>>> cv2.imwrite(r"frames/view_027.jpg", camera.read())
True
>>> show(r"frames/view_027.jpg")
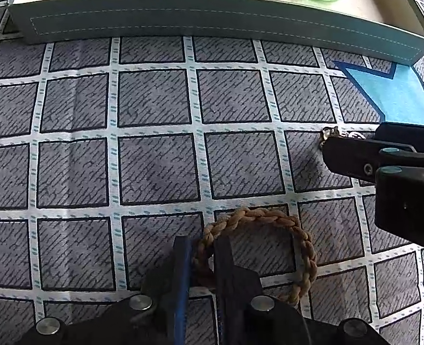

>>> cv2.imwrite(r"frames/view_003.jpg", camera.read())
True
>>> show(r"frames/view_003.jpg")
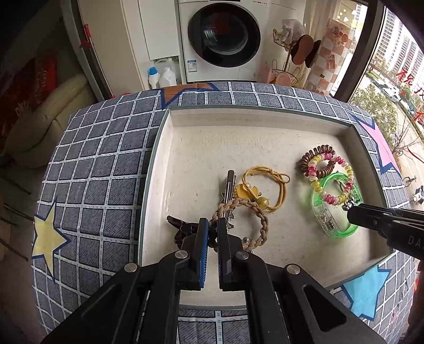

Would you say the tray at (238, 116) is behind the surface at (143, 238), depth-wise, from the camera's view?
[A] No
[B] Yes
B
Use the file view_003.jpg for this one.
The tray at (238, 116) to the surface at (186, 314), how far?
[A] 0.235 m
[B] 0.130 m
A
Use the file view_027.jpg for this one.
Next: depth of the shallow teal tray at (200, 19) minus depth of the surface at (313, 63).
-0.023 m
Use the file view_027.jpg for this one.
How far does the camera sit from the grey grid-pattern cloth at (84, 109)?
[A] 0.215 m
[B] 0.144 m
B
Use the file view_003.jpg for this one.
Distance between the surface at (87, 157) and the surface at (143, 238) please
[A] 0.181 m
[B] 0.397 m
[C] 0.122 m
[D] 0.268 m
A
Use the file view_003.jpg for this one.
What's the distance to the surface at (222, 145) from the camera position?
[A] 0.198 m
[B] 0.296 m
A
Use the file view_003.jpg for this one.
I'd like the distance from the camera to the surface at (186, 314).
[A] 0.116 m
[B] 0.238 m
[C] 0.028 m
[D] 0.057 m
A
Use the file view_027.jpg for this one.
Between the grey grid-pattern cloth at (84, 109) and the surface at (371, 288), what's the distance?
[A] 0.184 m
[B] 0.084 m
A
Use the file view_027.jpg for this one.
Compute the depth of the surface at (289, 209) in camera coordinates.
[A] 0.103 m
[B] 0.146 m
B
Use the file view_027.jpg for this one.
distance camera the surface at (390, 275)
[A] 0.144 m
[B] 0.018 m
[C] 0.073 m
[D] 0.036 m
A
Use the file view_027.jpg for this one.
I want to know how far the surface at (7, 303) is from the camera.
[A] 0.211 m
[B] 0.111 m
B
